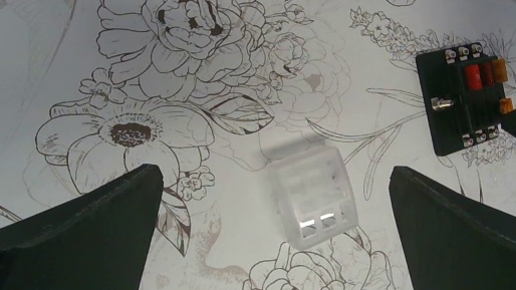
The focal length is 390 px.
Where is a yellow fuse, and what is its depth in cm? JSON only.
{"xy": [498, 64], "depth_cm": 31.2}
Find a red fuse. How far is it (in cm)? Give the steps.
Location: (474, 81)
Edge pixels: (471, 65), (475, 89)
Span in pixels = sqrt((475 - 471)^2 + (89 - 65)^2) = 24 px
Actual span: about 1.9 cm
Distance from the camera = focal length * actual span / span in pixels = 390 * 1.9 / 24 = 30.9 cm
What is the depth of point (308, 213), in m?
0.25
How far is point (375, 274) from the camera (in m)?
0.30
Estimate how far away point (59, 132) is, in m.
0.22
